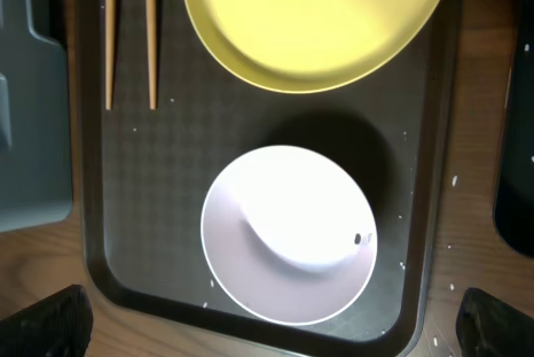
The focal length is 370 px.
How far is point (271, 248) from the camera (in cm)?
29.4
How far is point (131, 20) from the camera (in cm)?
31.2
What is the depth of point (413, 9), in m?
0.23
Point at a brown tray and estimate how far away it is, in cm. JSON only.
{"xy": [156, 153], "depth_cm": 32.3}
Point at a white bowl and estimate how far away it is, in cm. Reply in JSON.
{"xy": [289, 231], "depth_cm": 28.8}
